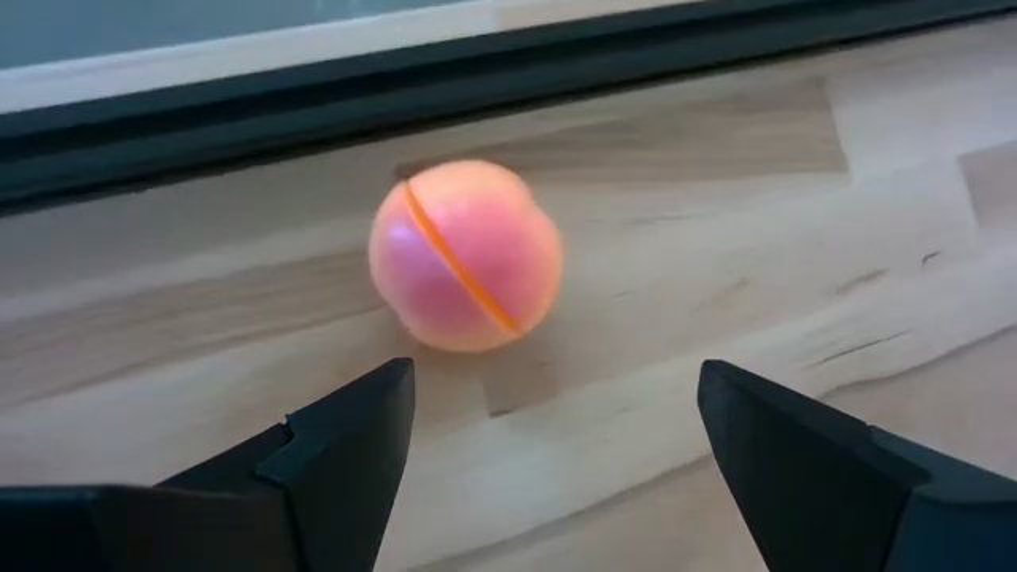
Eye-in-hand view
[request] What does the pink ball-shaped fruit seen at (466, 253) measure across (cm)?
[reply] 4.7 centimeters
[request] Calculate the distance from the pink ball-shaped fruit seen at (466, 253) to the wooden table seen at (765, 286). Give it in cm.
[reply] 12.5 centimeters
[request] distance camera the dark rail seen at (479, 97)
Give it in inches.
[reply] 6.4 inches
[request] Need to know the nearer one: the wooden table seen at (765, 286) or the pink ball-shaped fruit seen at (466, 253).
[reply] the pink ball-shaped fruit
